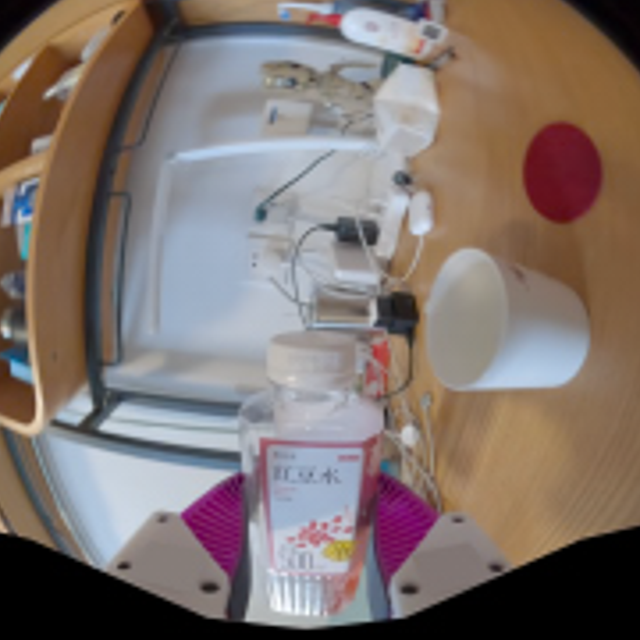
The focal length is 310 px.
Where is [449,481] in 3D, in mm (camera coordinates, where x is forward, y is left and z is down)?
(241, -122, 146)

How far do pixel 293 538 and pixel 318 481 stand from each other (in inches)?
1.22

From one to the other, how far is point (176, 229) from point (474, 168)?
1.766 feet

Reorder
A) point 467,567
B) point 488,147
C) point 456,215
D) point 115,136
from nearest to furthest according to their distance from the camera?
1. point 467,567
2. point 488,147
3. point 456,215
4. point 115,136

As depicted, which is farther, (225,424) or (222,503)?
(225,424)

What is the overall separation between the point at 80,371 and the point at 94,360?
51mm

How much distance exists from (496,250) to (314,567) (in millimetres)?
254

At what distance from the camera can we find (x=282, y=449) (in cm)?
10.1

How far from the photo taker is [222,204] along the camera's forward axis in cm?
56.5

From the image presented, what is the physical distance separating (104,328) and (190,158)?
1.344ft

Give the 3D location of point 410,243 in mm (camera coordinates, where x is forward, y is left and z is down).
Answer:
(390, -119, -102)

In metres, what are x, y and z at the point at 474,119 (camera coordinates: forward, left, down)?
(0.232, -0.157, -0.207)

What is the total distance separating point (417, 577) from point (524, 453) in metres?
0.151

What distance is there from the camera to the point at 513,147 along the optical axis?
18.7 centimetres

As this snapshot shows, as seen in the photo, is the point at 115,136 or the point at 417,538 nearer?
the point at 417,538

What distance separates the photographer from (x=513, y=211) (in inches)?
7.86

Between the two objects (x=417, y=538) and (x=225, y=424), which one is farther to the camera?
(x=225, y=424)

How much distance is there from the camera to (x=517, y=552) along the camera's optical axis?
13.1 centimetres

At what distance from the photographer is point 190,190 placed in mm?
549

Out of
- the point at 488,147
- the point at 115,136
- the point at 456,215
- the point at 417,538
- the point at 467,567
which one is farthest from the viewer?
the point at 115,136

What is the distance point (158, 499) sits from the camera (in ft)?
2.258

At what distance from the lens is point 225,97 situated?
0.515 metres

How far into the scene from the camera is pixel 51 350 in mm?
386
